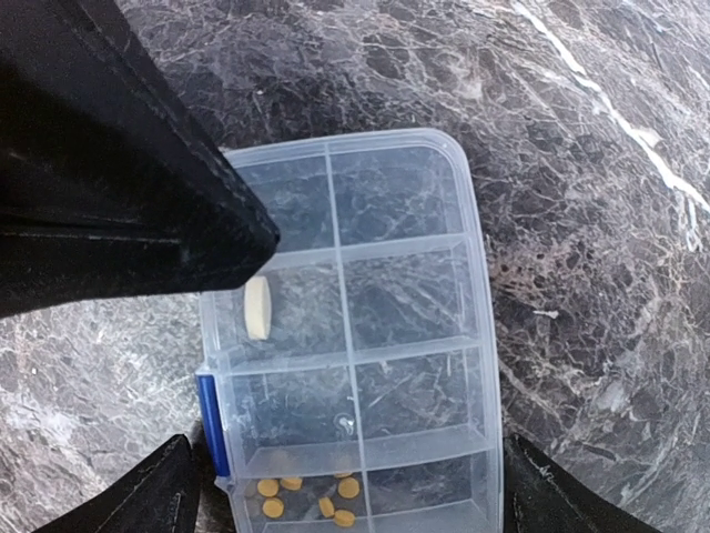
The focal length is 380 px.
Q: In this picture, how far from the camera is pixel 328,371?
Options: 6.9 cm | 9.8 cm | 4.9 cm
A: 9.8 cm
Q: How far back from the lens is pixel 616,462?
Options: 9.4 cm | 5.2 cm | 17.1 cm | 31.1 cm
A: 9.4 cm
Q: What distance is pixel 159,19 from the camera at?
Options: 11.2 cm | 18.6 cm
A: 11.2 cm
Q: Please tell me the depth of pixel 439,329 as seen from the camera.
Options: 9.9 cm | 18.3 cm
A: 9.9 cm
